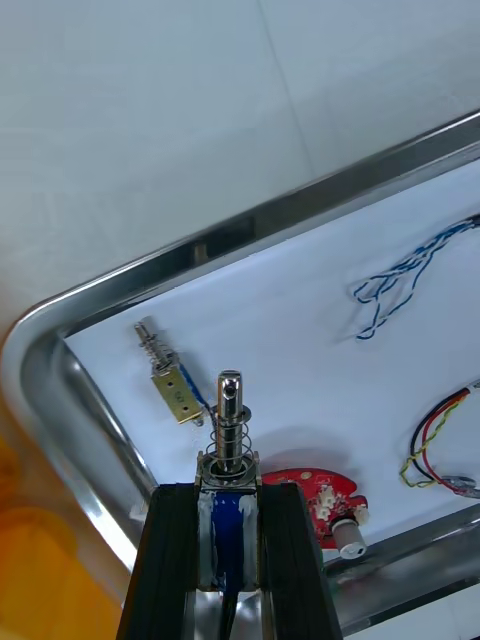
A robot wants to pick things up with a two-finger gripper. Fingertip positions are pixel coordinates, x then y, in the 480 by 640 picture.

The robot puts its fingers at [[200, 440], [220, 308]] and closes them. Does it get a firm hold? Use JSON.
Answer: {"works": false, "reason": "slips"}

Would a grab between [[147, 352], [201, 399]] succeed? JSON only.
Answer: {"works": false, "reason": "too_narrow"}

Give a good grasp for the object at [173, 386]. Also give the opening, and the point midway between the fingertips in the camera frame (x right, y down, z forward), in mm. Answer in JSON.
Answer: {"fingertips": [[142, 393], [208, 360]], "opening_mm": 37, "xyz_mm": [-27, 33, 193]}

